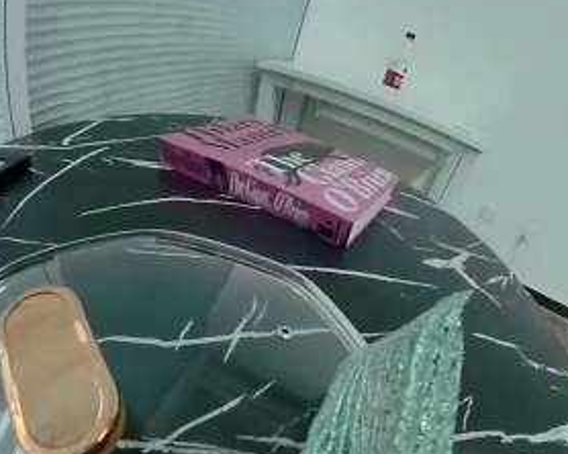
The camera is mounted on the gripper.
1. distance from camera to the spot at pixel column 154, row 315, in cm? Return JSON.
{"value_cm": 19.8}
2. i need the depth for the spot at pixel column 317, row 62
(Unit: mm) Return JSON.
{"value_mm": 1285}
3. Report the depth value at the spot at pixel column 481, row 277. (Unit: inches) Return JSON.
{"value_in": 11.8}
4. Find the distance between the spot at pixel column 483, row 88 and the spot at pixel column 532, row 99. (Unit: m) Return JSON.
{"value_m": 0.252}
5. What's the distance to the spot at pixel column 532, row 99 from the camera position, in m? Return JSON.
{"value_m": 1.208}
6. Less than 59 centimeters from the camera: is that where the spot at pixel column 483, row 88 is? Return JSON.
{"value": false}
